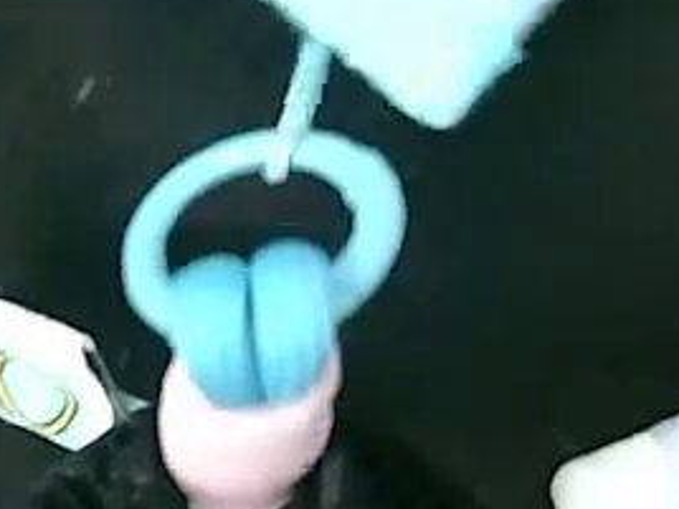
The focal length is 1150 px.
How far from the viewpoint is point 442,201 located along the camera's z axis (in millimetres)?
160

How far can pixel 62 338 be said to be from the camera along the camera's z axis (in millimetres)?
154

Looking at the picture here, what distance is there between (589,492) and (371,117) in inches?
2.36

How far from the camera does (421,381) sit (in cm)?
17.0

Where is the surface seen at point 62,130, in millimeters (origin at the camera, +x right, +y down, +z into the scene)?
(-37, -17, 154)

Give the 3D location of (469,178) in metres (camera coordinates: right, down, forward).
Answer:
(0.018, -0.010, 0.159)

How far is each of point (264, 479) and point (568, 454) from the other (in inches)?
2.81

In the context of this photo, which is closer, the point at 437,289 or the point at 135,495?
the point at 135,495

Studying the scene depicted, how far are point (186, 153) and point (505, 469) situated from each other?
0.227ft

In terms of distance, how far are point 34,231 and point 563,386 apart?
8.0 centimetres

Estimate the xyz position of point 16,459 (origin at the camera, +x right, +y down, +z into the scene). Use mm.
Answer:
(-49, 31, 172)

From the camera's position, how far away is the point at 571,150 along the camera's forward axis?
0.517 feet

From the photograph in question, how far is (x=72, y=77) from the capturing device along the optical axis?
0.15m

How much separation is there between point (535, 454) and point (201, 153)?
0.07 m

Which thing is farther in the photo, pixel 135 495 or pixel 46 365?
pixel 46 365

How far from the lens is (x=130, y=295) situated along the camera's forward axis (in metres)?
0.16

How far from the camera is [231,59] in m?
0.15

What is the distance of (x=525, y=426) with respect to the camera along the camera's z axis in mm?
174

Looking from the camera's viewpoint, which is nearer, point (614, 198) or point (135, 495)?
point (135, 495)

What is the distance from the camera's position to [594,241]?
0.16 metres

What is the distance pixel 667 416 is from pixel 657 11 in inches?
2.39
